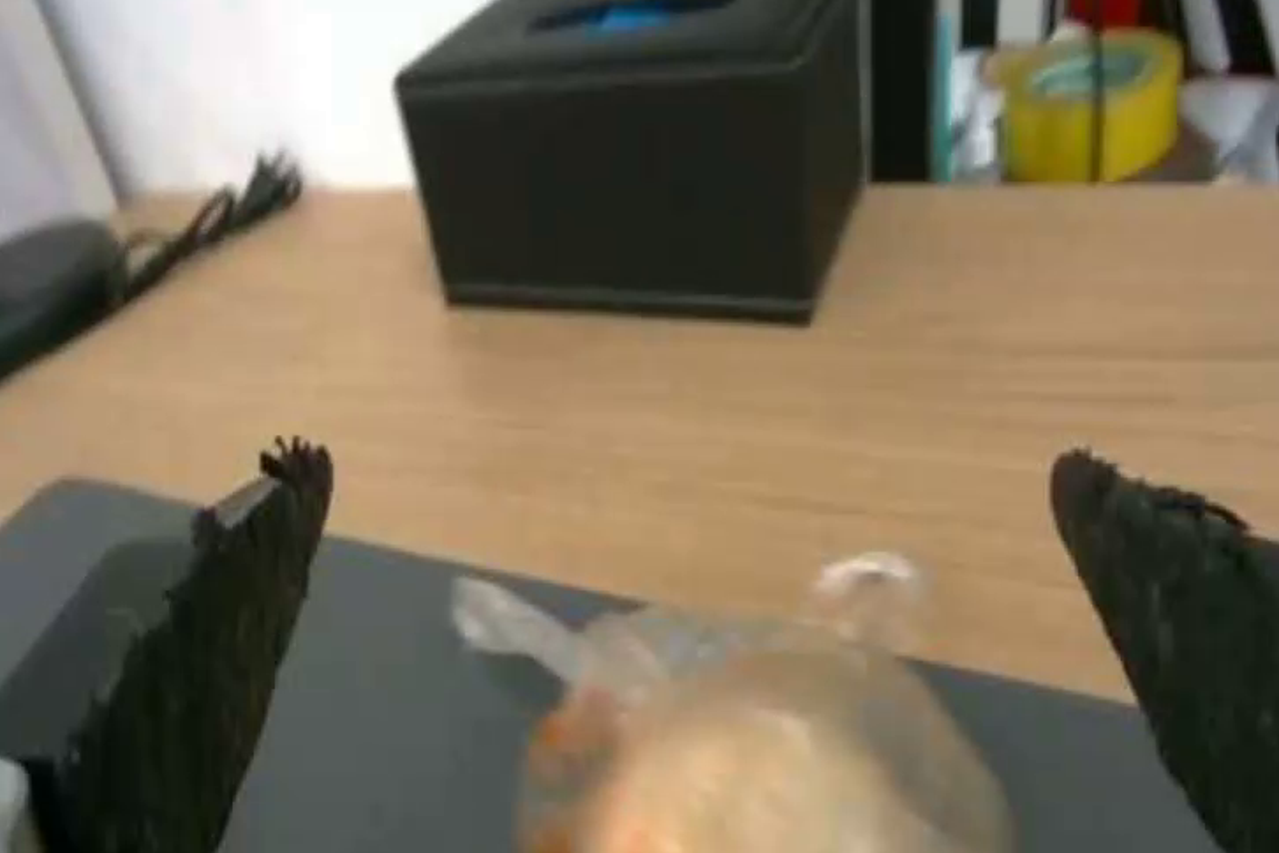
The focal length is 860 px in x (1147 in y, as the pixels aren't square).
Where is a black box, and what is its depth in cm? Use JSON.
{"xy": [638, 133], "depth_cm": 38.5}
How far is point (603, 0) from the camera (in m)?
0.434
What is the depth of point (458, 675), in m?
0.281
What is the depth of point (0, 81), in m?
0.678
